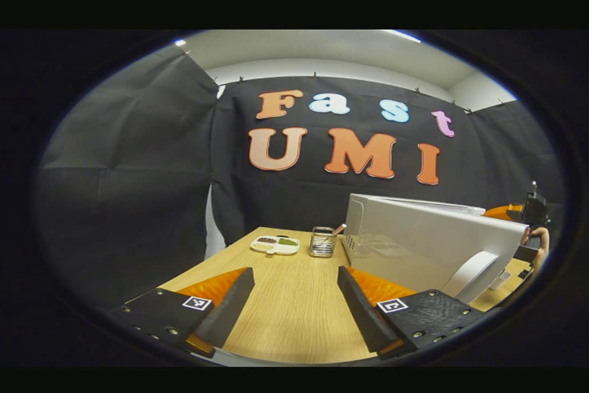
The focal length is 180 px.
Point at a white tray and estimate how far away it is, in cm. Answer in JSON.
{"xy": [284, 249], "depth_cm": 57.1}
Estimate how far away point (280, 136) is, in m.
0.940
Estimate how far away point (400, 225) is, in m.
0.271
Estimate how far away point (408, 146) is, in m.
0.783
